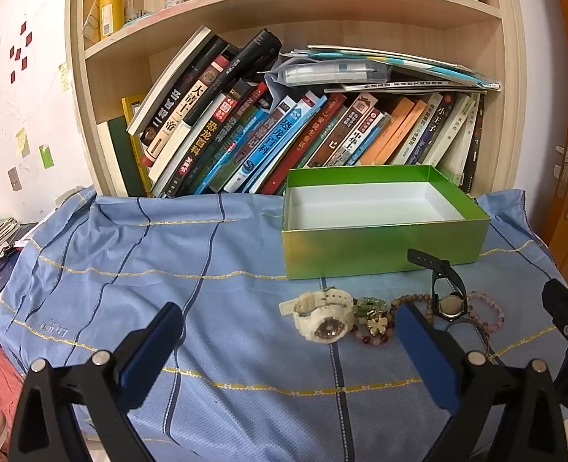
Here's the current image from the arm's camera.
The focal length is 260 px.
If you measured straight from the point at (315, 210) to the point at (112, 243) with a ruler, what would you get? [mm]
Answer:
Approx. 399 mm
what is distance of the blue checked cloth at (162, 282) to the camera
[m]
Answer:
Approx. 0.334 m
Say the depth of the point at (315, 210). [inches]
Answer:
Approx. 18.5 in
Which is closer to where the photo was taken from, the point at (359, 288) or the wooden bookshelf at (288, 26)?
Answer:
The point at (359, 288)
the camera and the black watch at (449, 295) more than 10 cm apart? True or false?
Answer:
True
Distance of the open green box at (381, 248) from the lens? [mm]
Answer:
Approx. 290 mm
